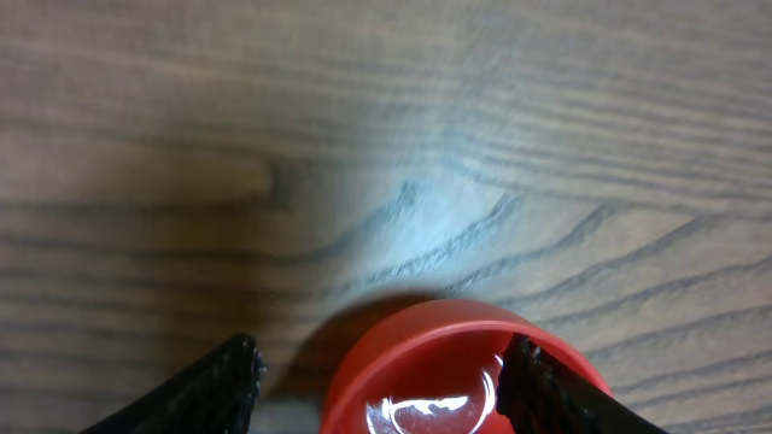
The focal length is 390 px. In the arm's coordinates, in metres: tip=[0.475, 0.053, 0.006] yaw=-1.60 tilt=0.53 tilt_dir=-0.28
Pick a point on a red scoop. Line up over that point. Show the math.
Red scoop: at (452, 344)
Going straight down, the gripper lands at: (384, 356)
Gap right in the image: about 0.019 m
Gap up in the image: about 0.001 m
Image right, in the arm's axes = (cos(yaw), sin(yaw)) = (cos(-1.60), sin(-1.60)) = (-0.029, -1.000)
Image up, in the arm's axes = (-sin(yaw), cos(yaw)) = (1.000, -0.029)
Move = gap right * image right + gap up * image up = 0.019 * (-0.029, -1.000) + 0.001 * (1.000, -0.029) = (0.000, -0.019) m
New position = tip + move = (0.475, 0.053) + (0.000, -0.019) = (0.475, 0.034) m
Length of the move = sqrt(0.000^2 + (-0.019)^2) = 0.019 m
Lined up before the move (within 0.02 m)? 0.019 < 0.02, so yes
